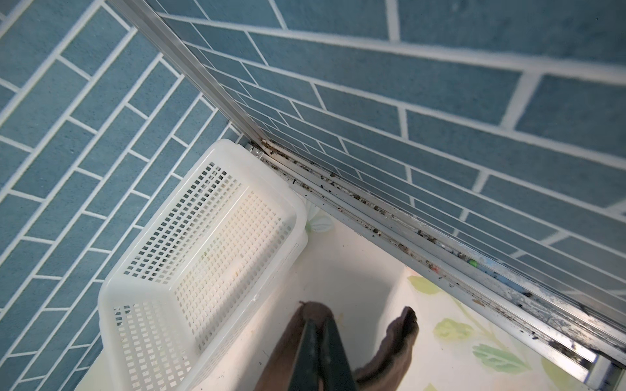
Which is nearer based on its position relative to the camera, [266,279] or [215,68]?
[266,279]

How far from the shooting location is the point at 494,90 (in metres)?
0.110

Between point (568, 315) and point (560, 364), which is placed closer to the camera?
point (560, 364)

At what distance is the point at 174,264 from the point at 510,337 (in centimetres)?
55.1

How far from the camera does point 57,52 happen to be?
0.974 feet

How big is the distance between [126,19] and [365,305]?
52.8 centimetres

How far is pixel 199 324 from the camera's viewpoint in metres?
0.412

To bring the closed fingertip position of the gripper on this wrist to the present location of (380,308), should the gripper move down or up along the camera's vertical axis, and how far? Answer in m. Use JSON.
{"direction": "down", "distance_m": 0.085}

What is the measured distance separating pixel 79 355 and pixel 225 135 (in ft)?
1.843

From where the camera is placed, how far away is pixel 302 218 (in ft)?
0.923

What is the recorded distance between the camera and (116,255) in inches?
17.96

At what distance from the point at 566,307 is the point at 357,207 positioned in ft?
0.966

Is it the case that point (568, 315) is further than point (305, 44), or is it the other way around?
point (568, 315)

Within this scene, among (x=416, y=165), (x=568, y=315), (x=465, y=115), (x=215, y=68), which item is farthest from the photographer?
(x=215, y=68)

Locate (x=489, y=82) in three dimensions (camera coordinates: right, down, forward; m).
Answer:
(0.084, -0.056, 0.108)

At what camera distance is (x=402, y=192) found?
1.008 ft

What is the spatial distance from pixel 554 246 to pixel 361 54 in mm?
218

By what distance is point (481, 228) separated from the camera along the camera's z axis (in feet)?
0.810

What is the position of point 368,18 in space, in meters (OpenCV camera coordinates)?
(0.027, -0.095, 0.120)

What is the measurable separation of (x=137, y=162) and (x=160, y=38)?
20.5cm

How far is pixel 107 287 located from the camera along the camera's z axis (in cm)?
39.0

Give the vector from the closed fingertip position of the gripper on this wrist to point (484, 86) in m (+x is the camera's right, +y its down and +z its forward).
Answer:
(0.085, -0.106, 0.017)

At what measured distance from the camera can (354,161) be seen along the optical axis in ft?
1.027

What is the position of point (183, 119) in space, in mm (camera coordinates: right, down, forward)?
(-270, -157, 441)

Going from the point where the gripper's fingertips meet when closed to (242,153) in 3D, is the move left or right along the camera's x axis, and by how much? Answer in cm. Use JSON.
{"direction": "left", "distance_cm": 12.5}

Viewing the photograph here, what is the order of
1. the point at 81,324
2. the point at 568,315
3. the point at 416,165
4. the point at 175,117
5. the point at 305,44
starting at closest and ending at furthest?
the point at 305,44 < the point at 416,165 < the point at 568,315 < the point at 175,117 < the point at 81,324

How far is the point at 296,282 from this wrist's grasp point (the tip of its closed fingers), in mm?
284
